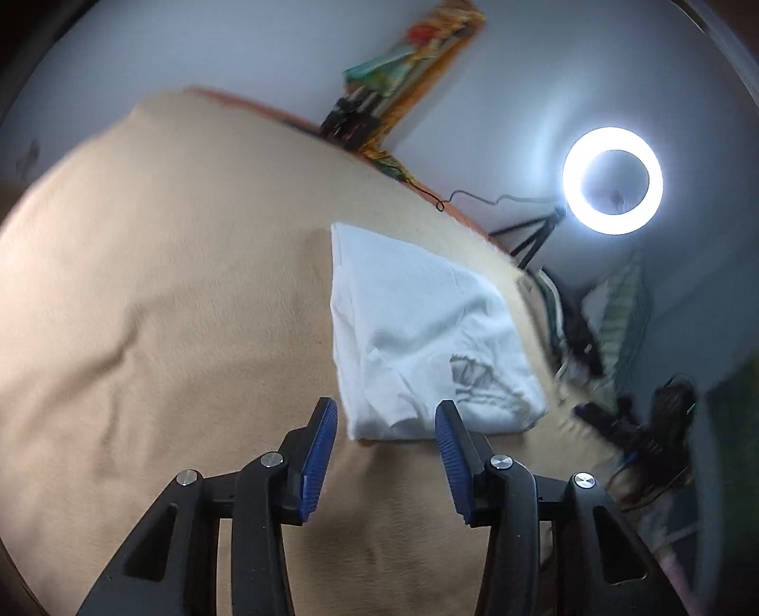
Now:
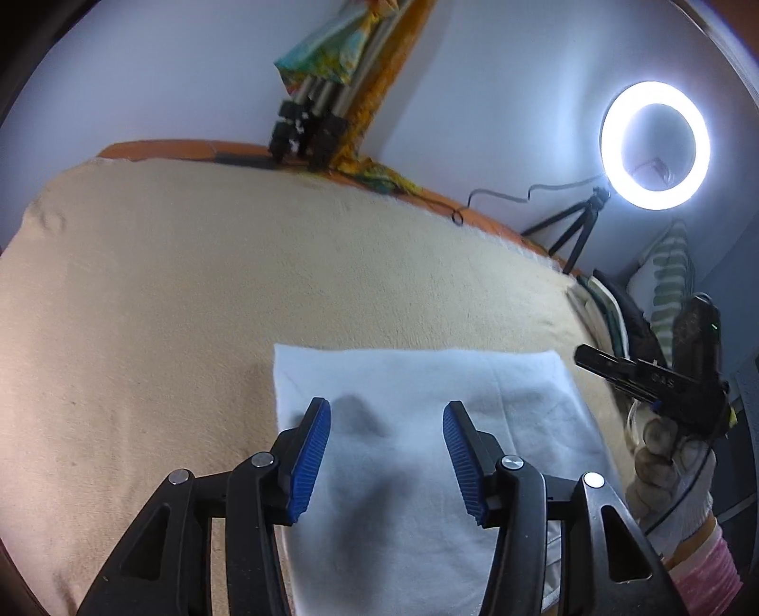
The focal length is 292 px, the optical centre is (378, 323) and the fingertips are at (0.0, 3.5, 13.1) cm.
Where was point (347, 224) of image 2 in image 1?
[369, 186]
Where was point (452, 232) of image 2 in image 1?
[435, 214]
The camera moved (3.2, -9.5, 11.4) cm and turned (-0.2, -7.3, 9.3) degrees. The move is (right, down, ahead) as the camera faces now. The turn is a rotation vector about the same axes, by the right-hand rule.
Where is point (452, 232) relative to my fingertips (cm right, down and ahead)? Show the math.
Match in image 1: (435, 214)
Lens distortion: too large to triangulate
Depth: about 32.8 cm
Right of the camera: about 8.8 cm
Down from the camera: about -10.8 cm
From the fingertips = (right, down, depth) - fingertips = (8.8, -10.8, 32.8) - (0.0, 3.5, 13.1) = (8.8, -14.3, 19.7) cm
Would the fingertips close on that exact spot? no
